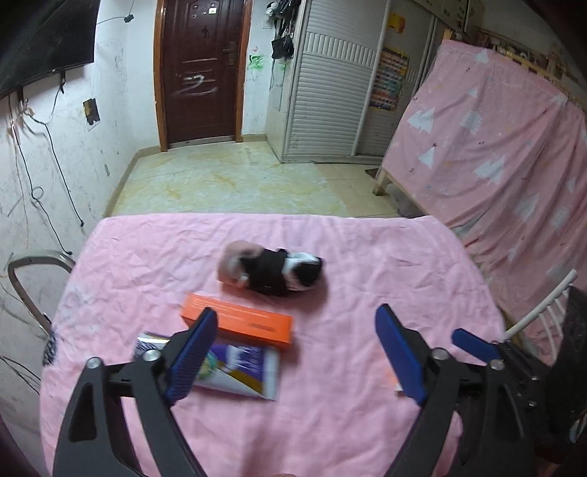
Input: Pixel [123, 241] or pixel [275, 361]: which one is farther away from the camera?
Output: Of pixel [123, 241] and pixel [275, 361], the more distant from the viewpoint is pixel [123, 241].
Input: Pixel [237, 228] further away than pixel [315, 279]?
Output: Yes
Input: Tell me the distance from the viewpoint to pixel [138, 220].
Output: Pixel [138, 220] appears at a camera distance of 249 millimeters.
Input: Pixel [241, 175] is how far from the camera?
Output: The distance between the lens and pixel [241, 175] is 1743 millimeters.
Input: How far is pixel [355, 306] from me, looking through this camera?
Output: The camera's distance to pixel [355, 306] comes out to 217 millimeters.
